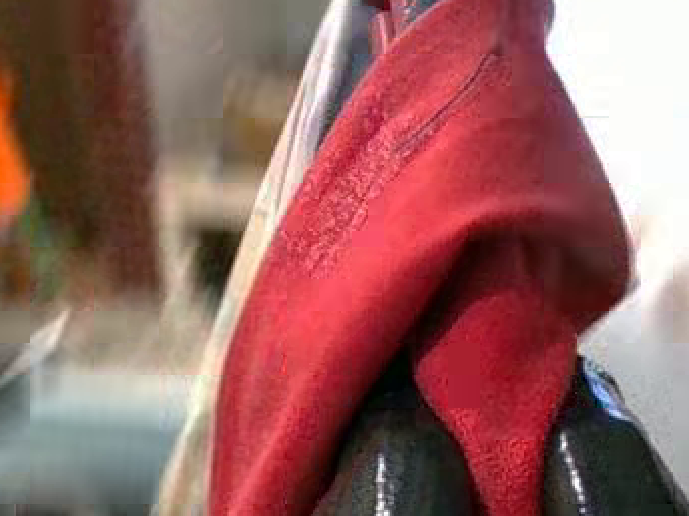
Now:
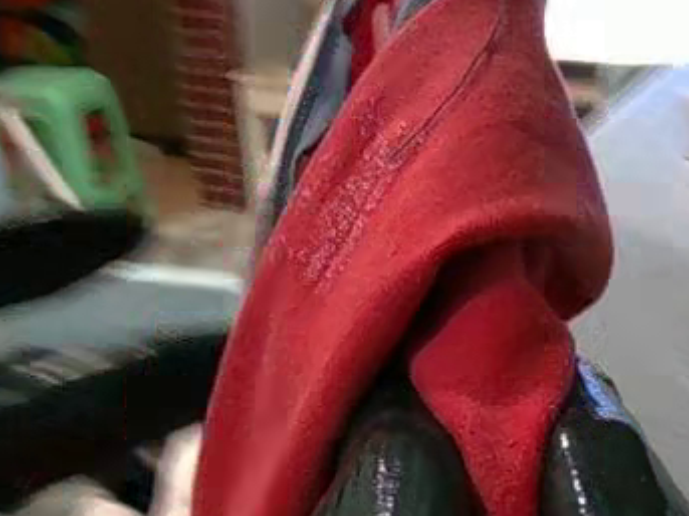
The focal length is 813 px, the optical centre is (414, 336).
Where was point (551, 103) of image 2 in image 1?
on the gripper
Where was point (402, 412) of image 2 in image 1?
on the gripper
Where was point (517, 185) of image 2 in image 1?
on the gripper
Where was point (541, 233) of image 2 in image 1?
on the gripper
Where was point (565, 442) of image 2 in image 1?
on the gripper
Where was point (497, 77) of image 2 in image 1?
on the gripper
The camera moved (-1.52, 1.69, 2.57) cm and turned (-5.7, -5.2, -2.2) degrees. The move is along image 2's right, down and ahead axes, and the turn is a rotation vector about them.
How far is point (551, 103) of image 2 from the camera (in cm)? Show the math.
In image 1: it moves with the camera, so can't triangulate
Depth by eye ≈ 9.4 cm
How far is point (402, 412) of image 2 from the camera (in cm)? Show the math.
In image 1: it moves with the camera, so can't triangulate
Depth by eye ≈ 7.3 cm
